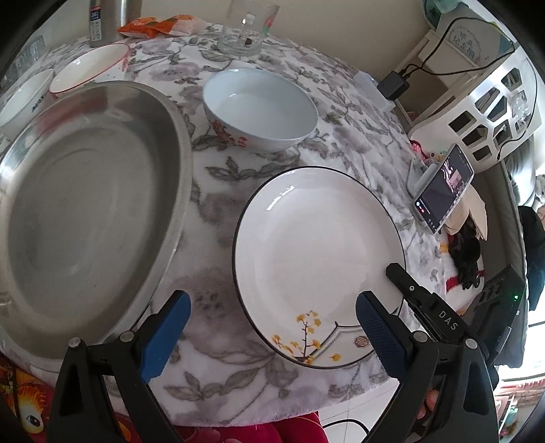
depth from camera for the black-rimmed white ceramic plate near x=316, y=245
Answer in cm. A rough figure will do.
19
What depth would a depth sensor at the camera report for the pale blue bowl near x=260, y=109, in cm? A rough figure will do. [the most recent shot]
20
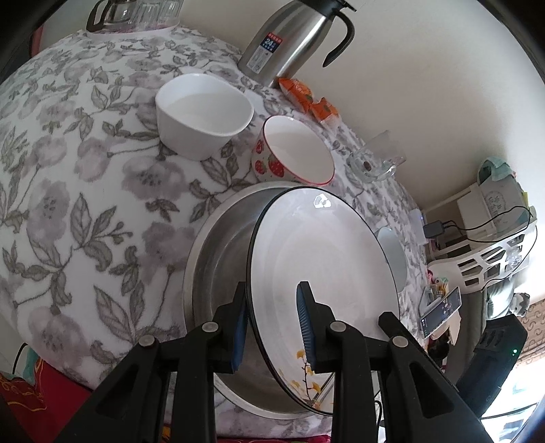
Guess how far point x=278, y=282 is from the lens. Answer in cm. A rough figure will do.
15
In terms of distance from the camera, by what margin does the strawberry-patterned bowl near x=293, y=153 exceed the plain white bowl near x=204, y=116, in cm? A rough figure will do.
5
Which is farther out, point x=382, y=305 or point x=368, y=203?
point x=368, y=203
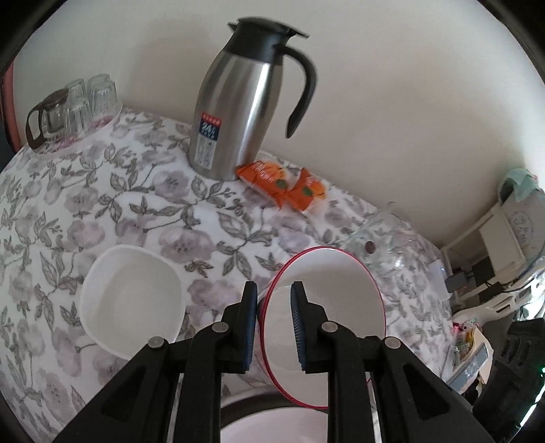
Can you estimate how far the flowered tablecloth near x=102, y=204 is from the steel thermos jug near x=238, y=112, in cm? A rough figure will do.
25
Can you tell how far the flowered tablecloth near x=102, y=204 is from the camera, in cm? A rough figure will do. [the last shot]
24
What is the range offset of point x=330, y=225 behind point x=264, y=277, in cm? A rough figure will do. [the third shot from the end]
4
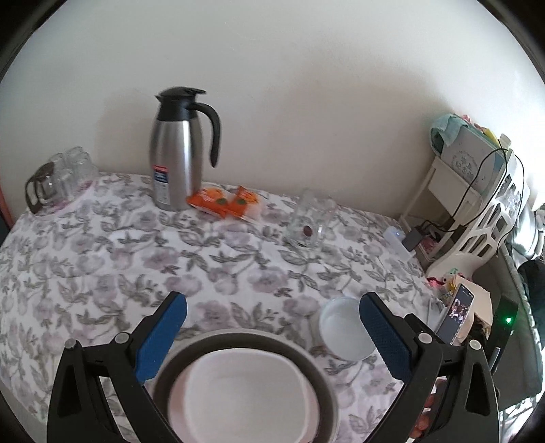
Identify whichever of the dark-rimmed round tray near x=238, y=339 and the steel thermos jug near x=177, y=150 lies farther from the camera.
steel thermos jug
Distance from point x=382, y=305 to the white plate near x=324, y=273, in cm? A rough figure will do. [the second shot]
8
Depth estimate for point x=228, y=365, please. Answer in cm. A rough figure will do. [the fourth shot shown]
16
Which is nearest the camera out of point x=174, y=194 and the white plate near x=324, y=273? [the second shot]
white plate near x=324, y=273
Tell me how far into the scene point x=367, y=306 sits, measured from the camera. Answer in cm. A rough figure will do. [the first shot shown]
9
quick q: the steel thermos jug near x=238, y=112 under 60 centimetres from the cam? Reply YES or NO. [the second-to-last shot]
YES.
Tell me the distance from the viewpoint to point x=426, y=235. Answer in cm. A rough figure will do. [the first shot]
28
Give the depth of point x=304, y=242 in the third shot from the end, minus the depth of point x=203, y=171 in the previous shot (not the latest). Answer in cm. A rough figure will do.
-17
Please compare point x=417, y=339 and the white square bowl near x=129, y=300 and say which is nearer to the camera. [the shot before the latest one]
white square bowl near x=129, y=300
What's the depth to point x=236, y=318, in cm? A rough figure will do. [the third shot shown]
8
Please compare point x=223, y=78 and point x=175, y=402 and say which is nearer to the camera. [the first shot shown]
point x=175, y=402
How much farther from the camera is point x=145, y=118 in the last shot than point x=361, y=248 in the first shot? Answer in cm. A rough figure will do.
22
